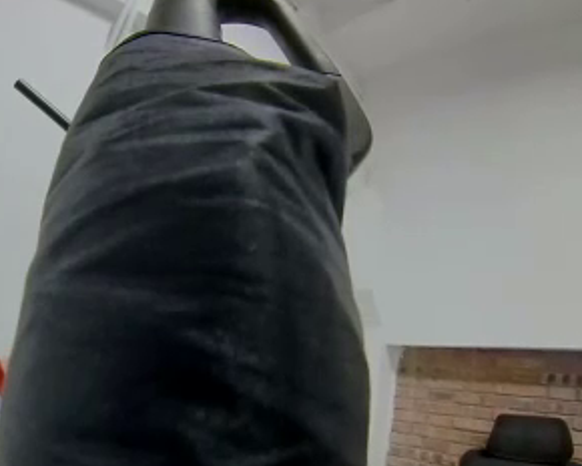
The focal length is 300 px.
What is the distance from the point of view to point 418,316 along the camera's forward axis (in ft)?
4.913

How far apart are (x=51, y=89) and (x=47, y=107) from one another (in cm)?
39.1

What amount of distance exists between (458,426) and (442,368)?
0.295m

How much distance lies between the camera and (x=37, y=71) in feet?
1.767

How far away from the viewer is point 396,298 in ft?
5.181

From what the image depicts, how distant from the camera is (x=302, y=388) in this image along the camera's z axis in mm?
54

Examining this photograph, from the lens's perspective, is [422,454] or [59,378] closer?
[59,378]

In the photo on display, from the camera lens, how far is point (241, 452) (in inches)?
1.70

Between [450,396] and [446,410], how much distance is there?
0.071 meters

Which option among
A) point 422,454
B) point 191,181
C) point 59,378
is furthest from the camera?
point 422,454

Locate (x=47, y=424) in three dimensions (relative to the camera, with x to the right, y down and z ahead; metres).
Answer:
(-0.043, 0.033, 0.035)

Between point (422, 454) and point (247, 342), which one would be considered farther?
point (422, 454)

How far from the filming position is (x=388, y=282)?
1635 millimetres

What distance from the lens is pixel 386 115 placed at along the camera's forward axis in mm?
2173

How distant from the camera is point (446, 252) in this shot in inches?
62.59

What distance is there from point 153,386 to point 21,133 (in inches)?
26.79

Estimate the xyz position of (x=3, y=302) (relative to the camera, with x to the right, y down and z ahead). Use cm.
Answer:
(-47.4, 8.4, 35.0)

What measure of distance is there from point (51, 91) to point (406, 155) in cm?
183.9

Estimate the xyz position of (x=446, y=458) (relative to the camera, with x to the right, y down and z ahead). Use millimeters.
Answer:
(842, 986, 1224)

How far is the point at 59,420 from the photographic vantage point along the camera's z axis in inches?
1.41

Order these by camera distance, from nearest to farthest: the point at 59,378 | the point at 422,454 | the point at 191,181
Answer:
1. the point at 59,378
2. the point at 191,181
3. the point at 422,454

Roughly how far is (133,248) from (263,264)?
1.02 inches
